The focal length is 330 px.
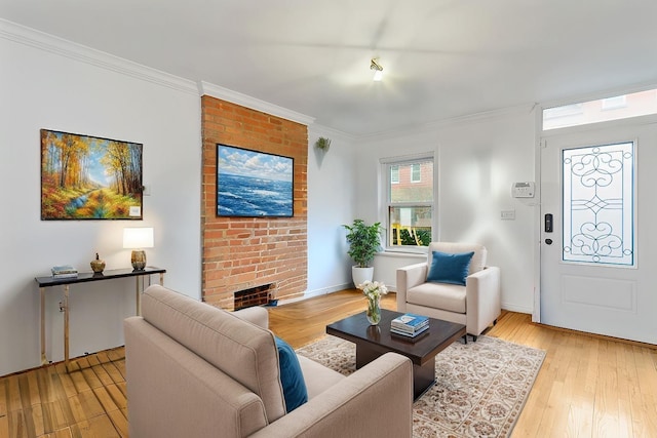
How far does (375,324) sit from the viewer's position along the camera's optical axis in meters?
2.45

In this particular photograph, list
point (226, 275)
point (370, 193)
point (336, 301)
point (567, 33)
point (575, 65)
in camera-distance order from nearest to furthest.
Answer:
point (567, 33)
point (575, 65)
point (226, 275)
point (336, 301)
point (370, 193)

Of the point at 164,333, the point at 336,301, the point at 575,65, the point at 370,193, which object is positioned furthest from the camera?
the point at 370,193

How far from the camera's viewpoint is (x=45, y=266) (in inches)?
99.7

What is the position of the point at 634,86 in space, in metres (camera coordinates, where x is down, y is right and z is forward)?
(-1.29, 2.99, 3.22)

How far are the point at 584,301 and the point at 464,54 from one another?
2.74 metres

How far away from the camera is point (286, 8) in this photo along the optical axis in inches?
84.0

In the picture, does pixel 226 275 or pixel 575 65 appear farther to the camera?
pixel 226 275

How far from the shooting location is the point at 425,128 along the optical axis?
4.70m

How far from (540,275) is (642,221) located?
1.02m

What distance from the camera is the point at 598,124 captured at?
3.32 metres

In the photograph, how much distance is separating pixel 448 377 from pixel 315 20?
106 inches

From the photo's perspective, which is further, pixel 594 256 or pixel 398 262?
pixel 398 262

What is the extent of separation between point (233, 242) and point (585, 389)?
10.8 feet

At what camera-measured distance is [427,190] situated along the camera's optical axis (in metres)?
4.89

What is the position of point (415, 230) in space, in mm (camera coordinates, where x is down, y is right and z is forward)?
(173, 1326, 5051)

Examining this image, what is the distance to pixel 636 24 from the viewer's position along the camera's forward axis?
7.41 feet

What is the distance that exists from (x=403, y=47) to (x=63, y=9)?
2379 millimetres

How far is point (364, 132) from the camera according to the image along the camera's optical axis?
525cm

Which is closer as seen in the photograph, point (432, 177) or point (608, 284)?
point (608, 284)

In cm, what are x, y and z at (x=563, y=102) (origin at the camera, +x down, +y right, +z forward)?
(-127, 254, 358)

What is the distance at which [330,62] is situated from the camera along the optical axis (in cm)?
286

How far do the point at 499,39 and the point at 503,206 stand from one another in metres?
2.16
